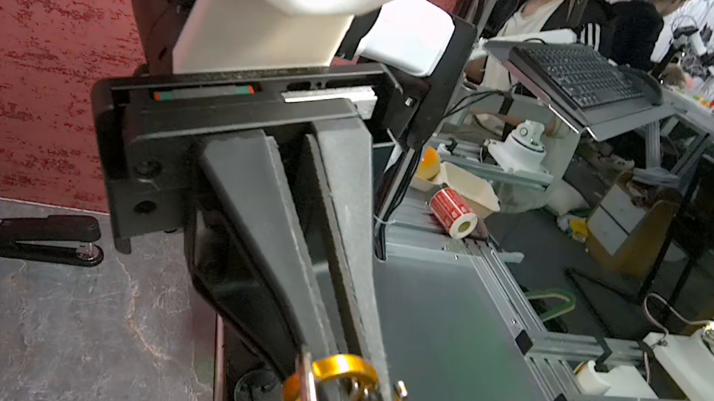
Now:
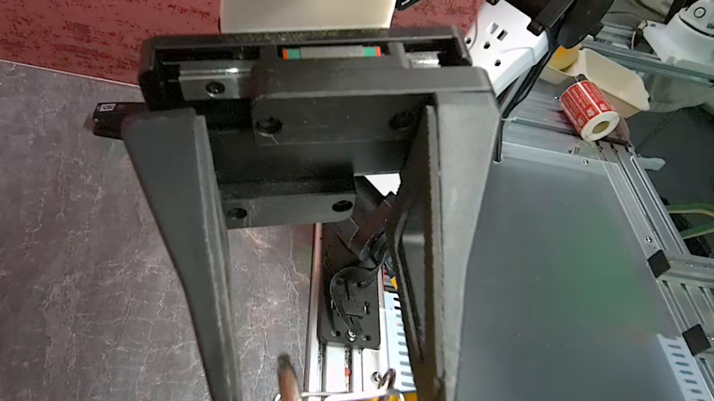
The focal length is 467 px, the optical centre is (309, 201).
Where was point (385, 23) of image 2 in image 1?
moved
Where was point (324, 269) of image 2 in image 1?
[227, 377]
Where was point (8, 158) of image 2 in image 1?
out of view
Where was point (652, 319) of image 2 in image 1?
[525, 393]
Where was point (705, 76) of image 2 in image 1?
[538, 182]
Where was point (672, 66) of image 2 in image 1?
[512, 175]
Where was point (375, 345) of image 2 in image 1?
out of view
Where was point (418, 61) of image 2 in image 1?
moved
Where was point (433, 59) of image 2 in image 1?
moved
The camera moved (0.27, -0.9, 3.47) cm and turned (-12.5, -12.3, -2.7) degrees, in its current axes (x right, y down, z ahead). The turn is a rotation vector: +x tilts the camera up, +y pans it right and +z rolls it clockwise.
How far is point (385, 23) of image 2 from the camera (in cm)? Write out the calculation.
In image 1: it moved, so can't triangulate
Depth ≈ 15.5 cm
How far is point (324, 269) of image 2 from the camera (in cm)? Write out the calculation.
In image 1: (227, 377)
Lens distortion: small, but non-square pixels can throw off triangulation
Depth ≈ 56.3 cm
